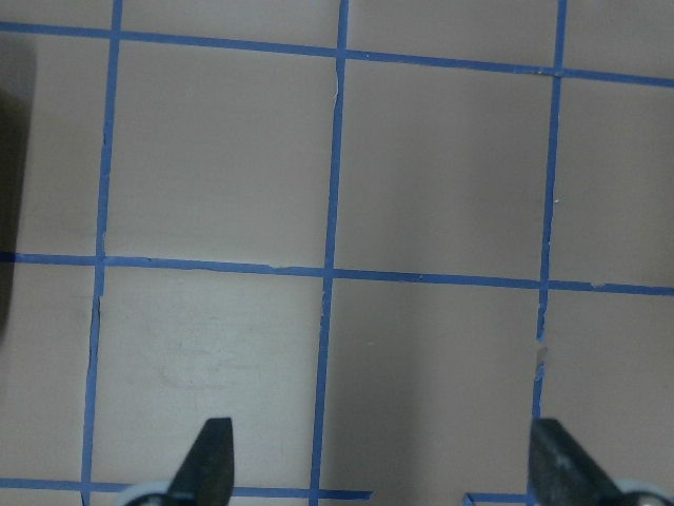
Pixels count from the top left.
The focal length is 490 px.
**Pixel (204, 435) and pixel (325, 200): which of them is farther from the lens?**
Pixel (325, 200).

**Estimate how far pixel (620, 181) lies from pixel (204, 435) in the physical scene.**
56.6 centimeters.

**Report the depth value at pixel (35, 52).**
51.0 centimeters.

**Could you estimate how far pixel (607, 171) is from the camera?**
55.2 centimeters.

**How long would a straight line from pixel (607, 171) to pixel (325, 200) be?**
32.0 centimeters.

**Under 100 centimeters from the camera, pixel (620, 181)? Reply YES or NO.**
YES.

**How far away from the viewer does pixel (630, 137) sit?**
55.4 centimeters.

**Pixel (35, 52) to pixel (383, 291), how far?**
44.7 centimeters.

